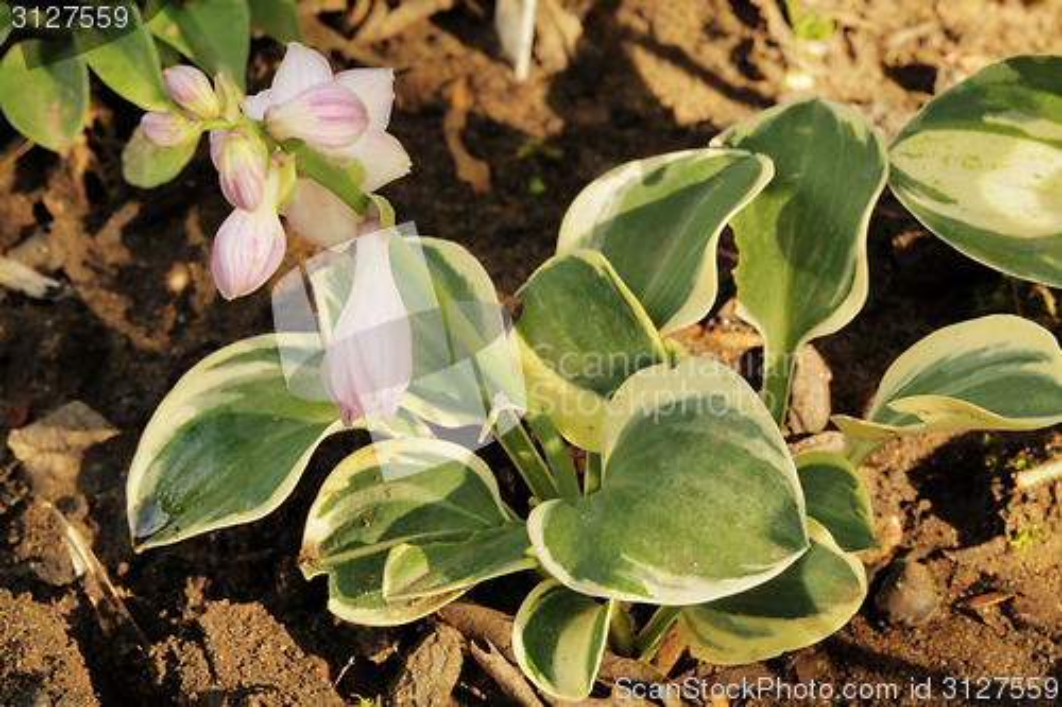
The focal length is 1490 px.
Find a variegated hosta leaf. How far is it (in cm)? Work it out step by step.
Pixel: (806, 230)
Endpoints: (780, 417), (823, 102)
Apparent size = √((823 − 780)² + (417 − 102)²) = 318 px
Real size ≈ 8.1 cm
Depth = focal length × real size ÷ apparent size = 1490 × 8.1 ÷ 318 = 38.0 cm
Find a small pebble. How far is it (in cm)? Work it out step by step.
Pixel: (908, 595)
Endpoints: (897, 625), (918, 563)
Apparent size = √((918 − 897)² + (625 − 563)²) = 65 px
Real size ≈ 1.6 cm
Depth = focal length × real size ÷ apparent size = 1490 × 1.6 ÷ 65 = 36.7 cm
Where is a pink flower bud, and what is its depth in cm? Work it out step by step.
Pixel: (370, 340)
Endpoints: (364, 417), (379, 232)
Apparent size = √((379 − 364)² + (417 − 232)²) = 186 px
Real size ≈ 3.7 cm
Depth = focal length × real size ÷ apparent size = 1490 × 3.7 ÷ 186 = 29.6 cm
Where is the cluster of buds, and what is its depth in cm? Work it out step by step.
Pixel: (306, 204)
Endpoints: (221, 77), (396, 412)
Apparent size = √((396 − 221)² + (412 − 77)²) = 378 px
Real size ≈ 7.3 cm
Depth = focal length × real size ÷ apparent size = 1490 × 7.3 ÷ 378 = 28.8 cm
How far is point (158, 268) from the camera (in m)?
0.461
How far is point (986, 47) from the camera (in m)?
0.503
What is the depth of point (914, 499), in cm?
40.5
